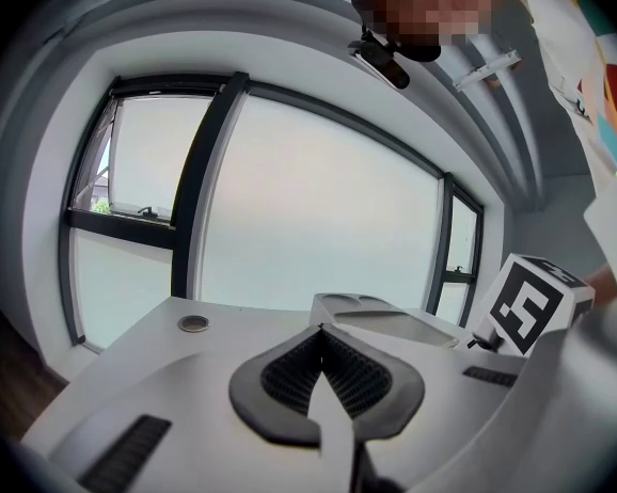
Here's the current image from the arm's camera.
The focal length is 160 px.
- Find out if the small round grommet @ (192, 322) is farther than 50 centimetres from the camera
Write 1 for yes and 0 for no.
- 0
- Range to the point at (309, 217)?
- About 80.3 centimetres
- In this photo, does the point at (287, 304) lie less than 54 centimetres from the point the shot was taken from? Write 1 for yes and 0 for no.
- 0
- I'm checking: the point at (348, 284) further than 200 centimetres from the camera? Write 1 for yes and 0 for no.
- 0
